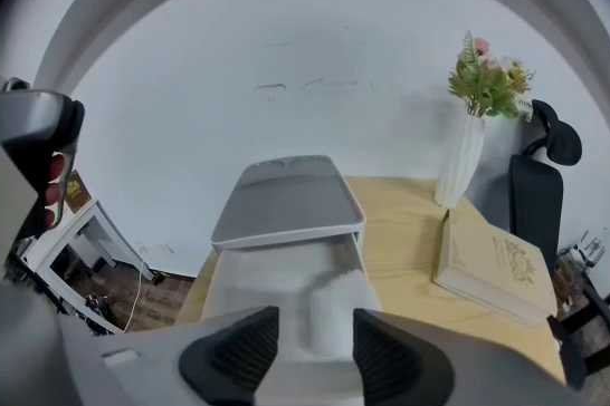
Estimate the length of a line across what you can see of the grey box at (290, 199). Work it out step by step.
True size ≈ 20.3 cm
Edges: (224, 207), (350, 192)
Size in the image = √((350 - 224)² + (207 - 192)²) = 127 px
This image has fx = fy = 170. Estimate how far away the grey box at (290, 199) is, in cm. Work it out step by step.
Depth = focal length · true size / size in the image = 170 · 20.3 / 127 = 27.2 cm
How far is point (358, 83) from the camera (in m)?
0.327
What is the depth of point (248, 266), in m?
0.254
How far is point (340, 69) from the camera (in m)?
0.309
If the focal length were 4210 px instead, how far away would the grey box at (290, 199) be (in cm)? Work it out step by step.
Depth = focal length · true size / size in the image = 4210 · 20.3 / 127 = 672.9 cm
